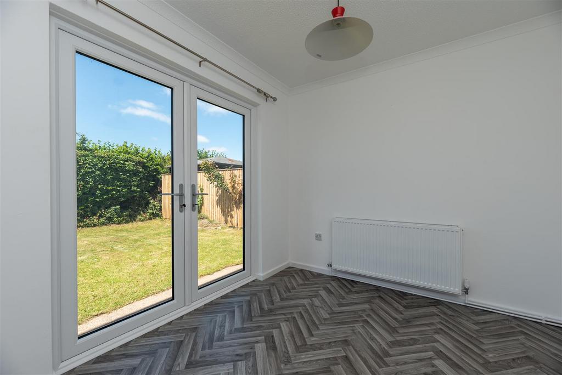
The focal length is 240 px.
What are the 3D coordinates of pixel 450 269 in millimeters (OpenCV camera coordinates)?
(1732, 837, 2455)

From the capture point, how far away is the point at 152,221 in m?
2.12

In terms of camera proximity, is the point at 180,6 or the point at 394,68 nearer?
the point at 180,6

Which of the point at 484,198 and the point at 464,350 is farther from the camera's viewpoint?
the point at 484,198

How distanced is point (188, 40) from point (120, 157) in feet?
4.08

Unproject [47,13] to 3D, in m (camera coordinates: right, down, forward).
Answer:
(-1.38, -1.03, 1.42)

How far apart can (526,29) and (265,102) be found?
8.79 feet

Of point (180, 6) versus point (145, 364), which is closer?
point (145, 364)

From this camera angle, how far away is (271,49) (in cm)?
264

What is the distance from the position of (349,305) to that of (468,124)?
7.28ft

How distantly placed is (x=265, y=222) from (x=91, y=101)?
2.20m

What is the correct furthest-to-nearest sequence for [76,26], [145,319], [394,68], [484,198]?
[394,68]
[484,198]
[145,319]
[76,26]

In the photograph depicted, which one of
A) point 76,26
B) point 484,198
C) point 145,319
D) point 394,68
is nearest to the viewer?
point 76,26

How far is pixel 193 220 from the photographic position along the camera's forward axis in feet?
7.89

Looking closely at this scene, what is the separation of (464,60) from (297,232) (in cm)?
283

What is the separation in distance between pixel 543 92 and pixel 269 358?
322cm

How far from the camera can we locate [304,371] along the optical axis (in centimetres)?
160

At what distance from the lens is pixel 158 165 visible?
2158 mm

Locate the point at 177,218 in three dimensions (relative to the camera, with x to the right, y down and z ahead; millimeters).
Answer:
(-974, 292, 2268)

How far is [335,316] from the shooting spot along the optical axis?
2287mm

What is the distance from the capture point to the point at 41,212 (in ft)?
4.61

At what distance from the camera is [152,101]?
2121 millimetres

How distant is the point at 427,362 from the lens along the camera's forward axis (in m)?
1.69
